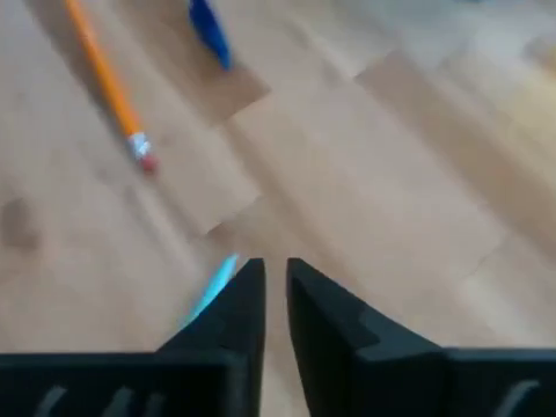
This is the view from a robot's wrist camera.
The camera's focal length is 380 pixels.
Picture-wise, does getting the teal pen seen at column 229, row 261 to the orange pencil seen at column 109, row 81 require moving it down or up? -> Up.
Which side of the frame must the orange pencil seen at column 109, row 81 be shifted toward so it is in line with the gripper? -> Right.
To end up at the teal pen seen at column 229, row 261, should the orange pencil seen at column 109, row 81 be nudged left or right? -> Right.
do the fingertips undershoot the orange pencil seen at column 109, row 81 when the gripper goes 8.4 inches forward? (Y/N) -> N.
